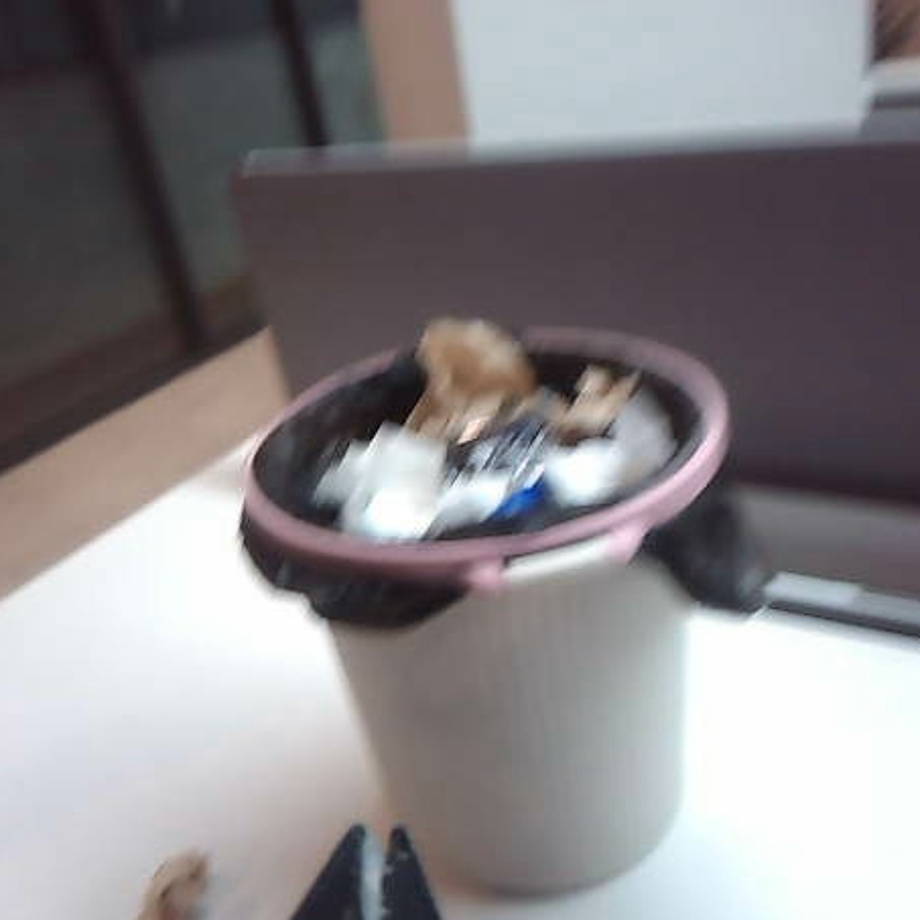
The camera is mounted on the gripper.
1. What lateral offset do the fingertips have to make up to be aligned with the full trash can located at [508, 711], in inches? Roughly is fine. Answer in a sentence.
The TCP must translate sideways to align with the full trash can located at [508, 711], by 1 inch to the right.
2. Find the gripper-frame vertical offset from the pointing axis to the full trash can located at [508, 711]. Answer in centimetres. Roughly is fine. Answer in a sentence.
The up/down offset of the full trash can located at [508, 711] from the tool axis, in gripper coordinates, is 24 centimetres down.
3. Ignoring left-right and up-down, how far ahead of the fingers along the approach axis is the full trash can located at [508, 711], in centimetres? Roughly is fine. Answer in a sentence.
The forward offset of the full trash can located at [508, 711] from the gripper's fingertips along the gripper's axis is 25 centimetres.
